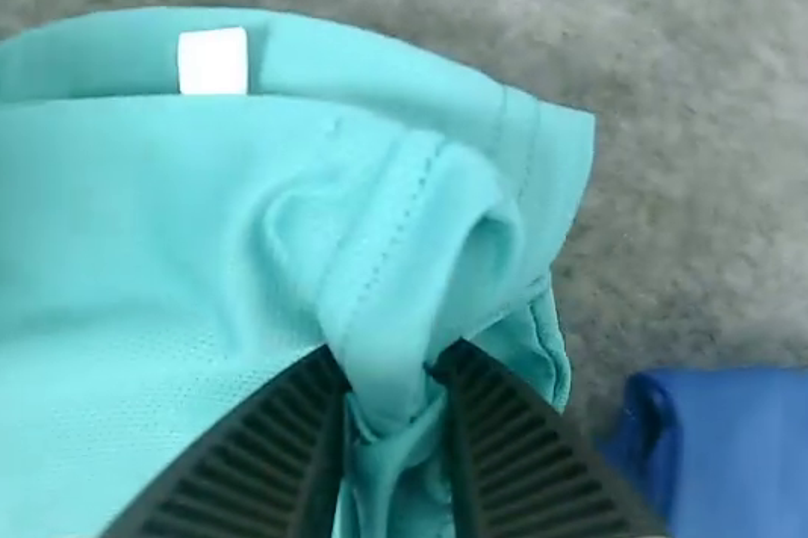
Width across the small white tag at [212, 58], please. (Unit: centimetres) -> 1.3 cm.
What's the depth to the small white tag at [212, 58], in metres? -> 0.125 m.
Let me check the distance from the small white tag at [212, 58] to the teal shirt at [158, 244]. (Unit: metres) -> 0.035 m.
